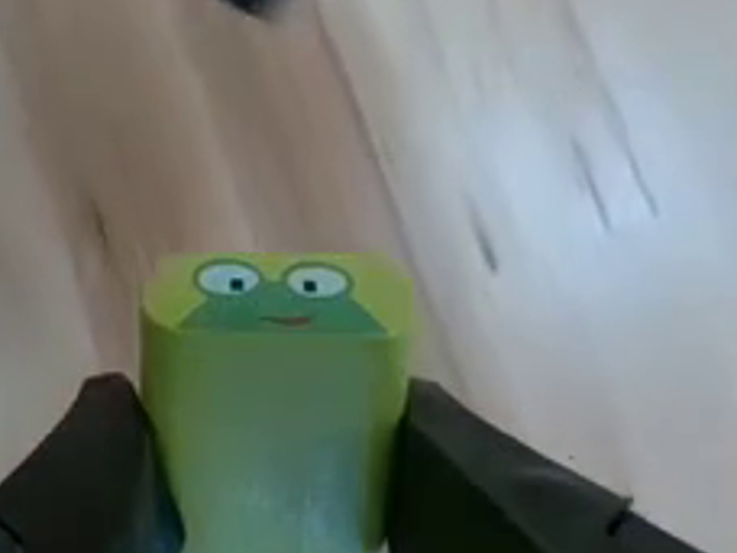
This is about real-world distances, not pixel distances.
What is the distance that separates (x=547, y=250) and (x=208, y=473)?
162mm

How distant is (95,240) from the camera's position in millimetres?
248

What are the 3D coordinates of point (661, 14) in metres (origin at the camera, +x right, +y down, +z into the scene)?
(0.064, -0.059, 0.249)

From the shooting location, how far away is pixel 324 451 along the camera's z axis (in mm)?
95

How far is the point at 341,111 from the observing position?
9.80 inches

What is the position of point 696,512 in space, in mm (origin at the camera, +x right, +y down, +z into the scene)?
(68, 50, 241)

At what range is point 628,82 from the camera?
24.8 centimetres

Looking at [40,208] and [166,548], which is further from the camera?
[40,208]

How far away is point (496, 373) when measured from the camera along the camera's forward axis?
0.244 meters

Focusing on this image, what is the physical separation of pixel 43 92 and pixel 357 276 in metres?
0.178

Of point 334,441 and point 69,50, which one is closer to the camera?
point 334,441

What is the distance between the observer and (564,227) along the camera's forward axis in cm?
24.6

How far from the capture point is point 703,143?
0.247 metres

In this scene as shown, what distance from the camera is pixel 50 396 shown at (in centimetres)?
24.5

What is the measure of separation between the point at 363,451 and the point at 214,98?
0.169 meters

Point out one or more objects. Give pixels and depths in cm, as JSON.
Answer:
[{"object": "yellow-green bar block", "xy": [260, 467], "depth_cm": 9.5}]

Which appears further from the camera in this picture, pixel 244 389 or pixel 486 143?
pixel 486 143
